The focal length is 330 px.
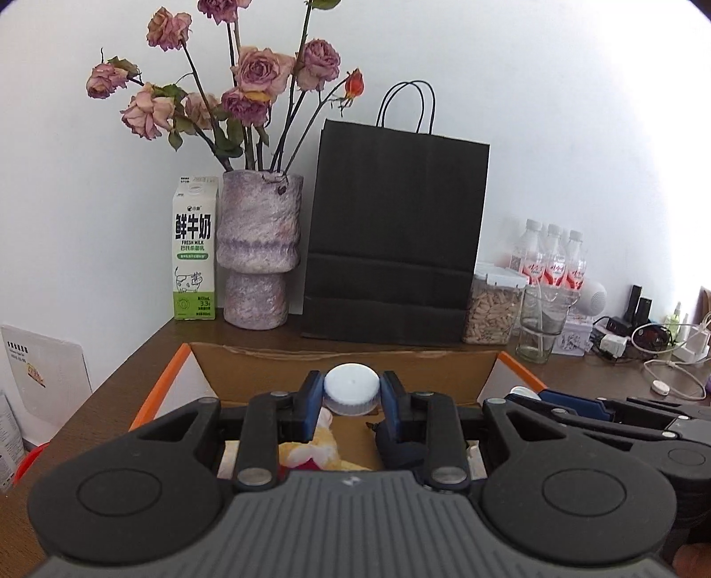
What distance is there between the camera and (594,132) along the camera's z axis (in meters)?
0.53

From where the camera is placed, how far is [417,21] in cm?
46.1

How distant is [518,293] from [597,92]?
21.65 inches

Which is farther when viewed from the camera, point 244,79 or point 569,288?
point 569,288

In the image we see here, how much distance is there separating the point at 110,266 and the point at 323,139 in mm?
514

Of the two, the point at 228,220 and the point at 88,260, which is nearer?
the point at 228,220

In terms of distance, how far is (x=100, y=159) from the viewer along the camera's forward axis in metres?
0.50

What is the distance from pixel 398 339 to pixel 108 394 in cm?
41.5

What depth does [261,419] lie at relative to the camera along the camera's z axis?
85 millimetres

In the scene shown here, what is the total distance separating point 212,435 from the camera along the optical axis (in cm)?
8.1

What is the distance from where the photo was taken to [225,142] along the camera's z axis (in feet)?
1.35

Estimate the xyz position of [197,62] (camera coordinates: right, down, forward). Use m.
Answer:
(-0.294, -0.445, 0.462)

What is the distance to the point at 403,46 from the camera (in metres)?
0.48

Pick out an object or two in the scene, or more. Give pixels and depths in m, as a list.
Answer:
- yellow plush toy (320,449): 0.180 m
- black paper bag (395,231): 0.474 m
- white bottle cap (352,391): 0.138 m
- milk carton (194,249): 0.476 m
- orange-edged cardboard box (296,364): 0.305 m

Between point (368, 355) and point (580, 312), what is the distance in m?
0.56

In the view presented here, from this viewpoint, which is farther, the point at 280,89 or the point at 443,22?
the point at 443,22

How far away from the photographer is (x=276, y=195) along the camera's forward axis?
0.44 metres

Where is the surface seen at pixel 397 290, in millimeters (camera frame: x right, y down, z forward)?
(67, -11, 494)
